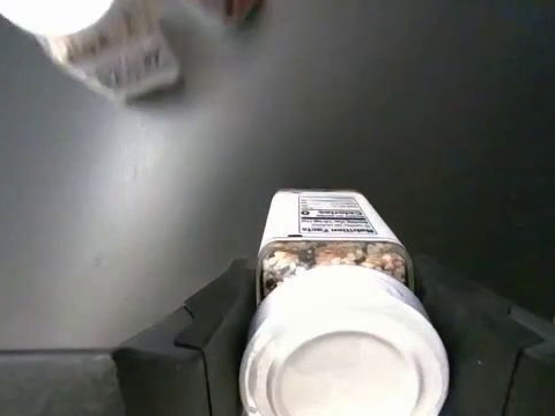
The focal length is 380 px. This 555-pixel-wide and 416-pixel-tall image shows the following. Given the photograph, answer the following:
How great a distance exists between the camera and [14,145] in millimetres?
220

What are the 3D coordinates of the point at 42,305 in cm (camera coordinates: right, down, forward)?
(-14.1, 5.9, 23.0)

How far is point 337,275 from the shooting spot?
0.076 m

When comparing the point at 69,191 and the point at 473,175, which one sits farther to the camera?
the point at 473,175

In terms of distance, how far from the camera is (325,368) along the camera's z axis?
0.069 meters

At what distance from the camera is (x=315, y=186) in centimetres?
23.9

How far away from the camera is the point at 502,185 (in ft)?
0.826

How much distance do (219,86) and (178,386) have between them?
0.205m

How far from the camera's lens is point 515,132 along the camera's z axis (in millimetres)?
249

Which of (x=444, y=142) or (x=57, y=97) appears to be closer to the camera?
(x=57, y=97)

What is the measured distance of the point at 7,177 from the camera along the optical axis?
22.1 centimetres

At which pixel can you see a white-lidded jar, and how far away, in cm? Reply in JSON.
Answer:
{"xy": [337, 312], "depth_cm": 6.7}

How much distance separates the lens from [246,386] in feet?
0.232

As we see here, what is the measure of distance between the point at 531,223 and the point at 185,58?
0.846 ft

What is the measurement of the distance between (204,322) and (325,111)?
0.192 m

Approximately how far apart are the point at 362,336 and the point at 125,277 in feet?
0.651

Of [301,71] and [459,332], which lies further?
[301,71]

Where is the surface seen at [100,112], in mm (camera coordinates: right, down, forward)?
(-103, -55, 223)
